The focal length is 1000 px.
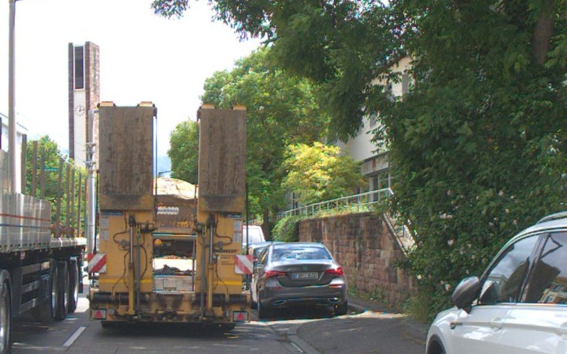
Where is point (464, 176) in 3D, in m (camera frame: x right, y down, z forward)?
(2.35, 0.00, 13.26)

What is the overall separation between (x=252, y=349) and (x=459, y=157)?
12.7ft

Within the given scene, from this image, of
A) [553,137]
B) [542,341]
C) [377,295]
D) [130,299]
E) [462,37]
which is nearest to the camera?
[542,341]

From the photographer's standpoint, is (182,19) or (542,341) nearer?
(542,341)

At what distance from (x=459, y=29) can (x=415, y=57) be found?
1.11 meters

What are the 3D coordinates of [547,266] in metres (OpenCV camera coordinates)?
(1.53, 0.50, 5.93)

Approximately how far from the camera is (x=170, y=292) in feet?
50.3

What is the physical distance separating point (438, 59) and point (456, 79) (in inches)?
70.5

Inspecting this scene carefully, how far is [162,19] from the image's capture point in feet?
63.1

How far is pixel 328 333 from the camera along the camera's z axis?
51.7 feet

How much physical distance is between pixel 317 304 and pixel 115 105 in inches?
272

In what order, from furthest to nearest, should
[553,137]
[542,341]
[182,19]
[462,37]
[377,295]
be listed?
1. [377,295]
2. [182,19]
3. [462,37]
4. [553,137]
5. [542,341]

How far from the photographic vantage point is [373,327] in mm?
15941

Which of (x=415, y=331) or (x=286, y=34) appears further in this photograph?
(x=286, y=34)

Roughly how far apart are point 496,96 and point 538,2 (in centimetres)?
131

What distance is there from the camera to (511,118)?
43.8 ft

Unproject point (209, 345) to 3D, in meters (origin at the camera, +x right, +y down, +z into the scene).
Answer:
(-1.10, 2.40, 14.80)

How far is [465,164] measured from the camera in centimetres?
1333

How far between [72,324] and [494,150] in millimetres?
8339

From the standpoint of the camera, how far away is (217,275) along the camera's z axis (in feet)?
49.5

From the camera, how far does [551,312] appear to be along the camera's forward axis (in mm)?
5485

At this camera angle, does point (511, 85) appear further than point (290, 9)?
No

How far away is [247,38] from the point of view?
1586 cm
